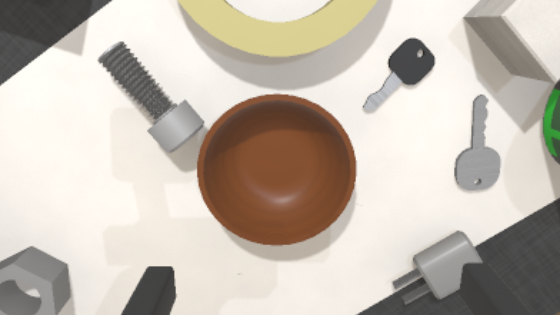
Comparing the block @ (549, 12) with the plug @ (440, 267), the nearer to the camera is the block.
From where the picture was taken, the bowl @ (276, 169) is about 24.3 centimetres away.
Of the surface at (517, 43) and the surface at (542, 103), the shallower in depth is the surface at (517, 43).
Straight-line distance, the key @ (403, 69) to the block @ (549, 12): 6.8 centimetres.
Seen from the camera, the bolt @ (137, 83) lies at a depth of 21.6 centimetres.
The distance between the lens and the surface at (145, 231) is 25.7 centimetres.
